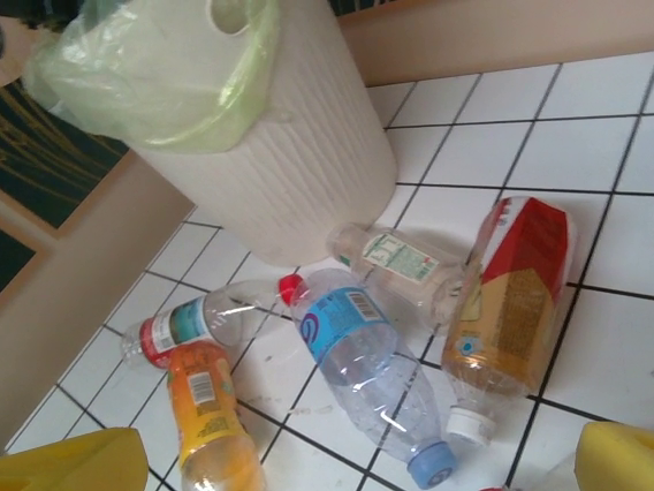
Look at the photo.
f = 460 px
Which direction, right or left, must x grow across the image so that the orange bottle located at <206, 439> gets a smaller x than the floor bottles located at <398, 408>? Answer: right
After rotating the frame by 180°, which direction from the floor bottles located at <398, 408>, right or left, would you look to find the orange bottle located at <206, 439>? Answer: right
